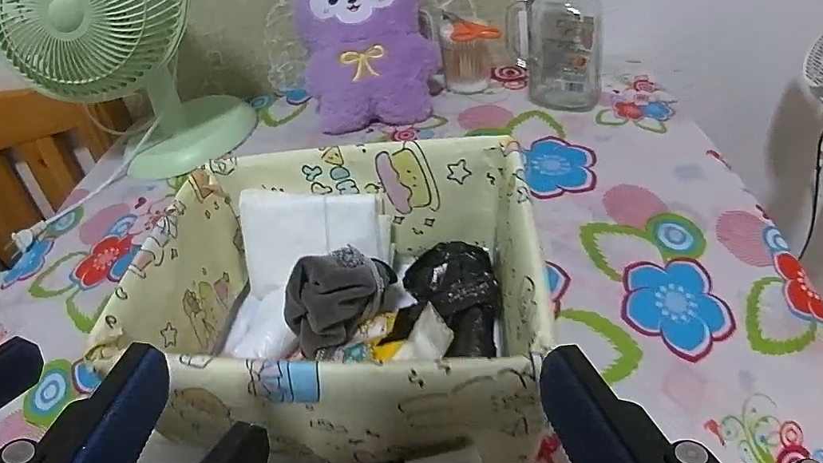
Operator: Of the purple plush toy and the grey sock at pixel (338, 298), is the purple plush toy the one that isn't nearer the camera?
Robot: Yes.
Operator: Which direction, left or right, must x grow across the image so that the green desk fan gets a smaller x than the grey sock at pixel (338, 298)?
Robot: Right.
Operator: Tapping the purple plush toy on its right side as the camera sees it: will that move the purple plush toy away from the green desk fan?
Robot: No.
Operator: Suppose the image is a map with north at the top. Is the purple plush toy north of the grey sock at pixel (338, 298)?
Robot: Yes.
Operator: Suppose the image is a map with north at the top. Is the grey sock at pixel (338, 298) north of the purple plush toy?
Robot: No.
